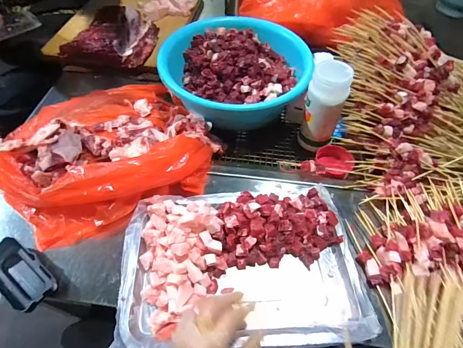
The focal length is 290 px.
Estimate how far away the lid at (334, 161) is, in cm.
52.5
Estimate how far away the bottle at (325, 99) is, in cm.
50.4
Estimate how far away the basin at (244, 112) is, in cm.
57.4
